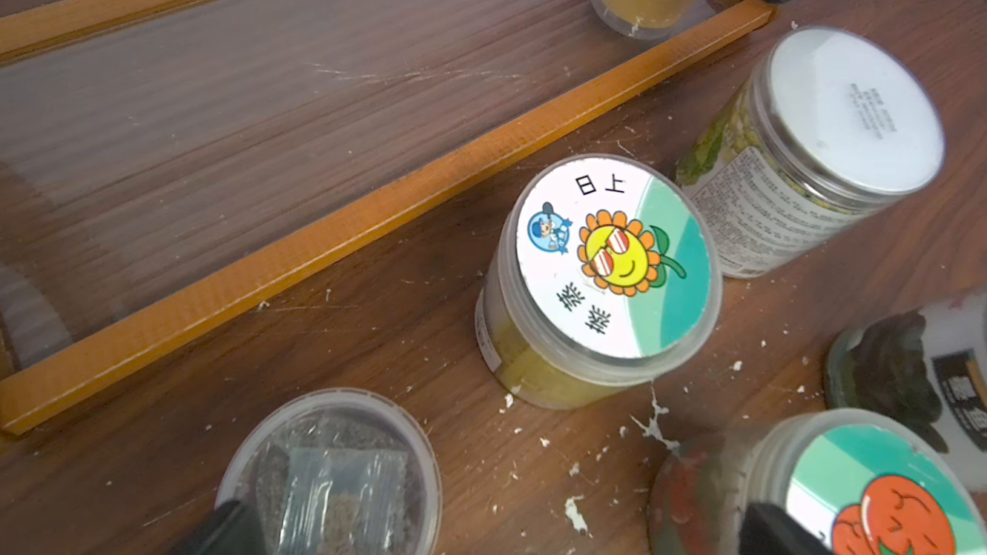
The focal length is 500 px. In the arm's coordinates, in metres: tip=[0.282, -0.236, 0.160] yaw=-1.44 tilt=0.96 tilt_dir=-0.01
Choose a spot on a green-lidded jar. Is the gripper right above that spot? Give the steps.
Green-lidded jar: at (598, 304)
Going straight down, the gripper lands at: (447, 508)
Offset right in the picture ≈ 0.049 m
Offset up in the picture ≈ 0.059 m
Picture right, in the arm's axes = (cos(yaw), sin(yaw)) = (cos(-1.44), sin(-1.44)) = (0.130, -0.991)
Picture up, in the arm's axes = (-sin(yaw), cos(yaw)) = (0.991, 0.130)
Move = offset right · picture right + offset up · picture up = 0.049 · (0.130, -0.991) + 0.059 · (0.991, 0.130) = (0.065, -0.041) m
Target = tip + move = (0.282, -0.236) + (0.065, -0.041) = (0.347, -0.277) m
Length of the move = √(0.065² + (-0.041)²) = 0.077 m
Lined up (within 0.02 m)? 0.077 ≥ 0.02, so no
